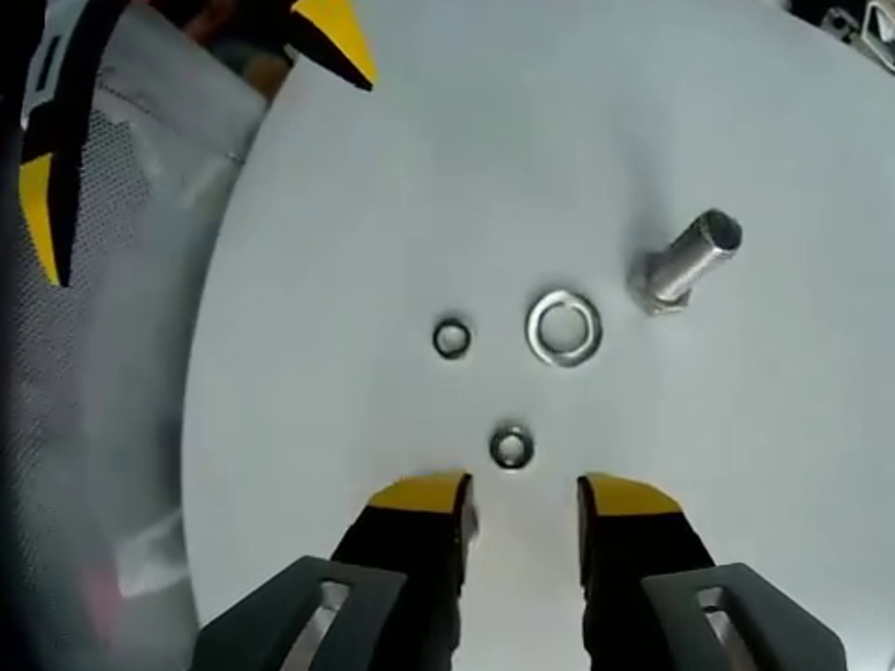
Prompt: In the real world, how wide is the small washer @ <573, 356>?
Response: 34 millimetres

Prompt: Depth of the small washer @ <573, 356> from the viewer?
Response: 173 millimetres

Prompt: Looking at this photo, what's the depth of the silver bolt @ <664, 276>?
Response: 157 millimetres

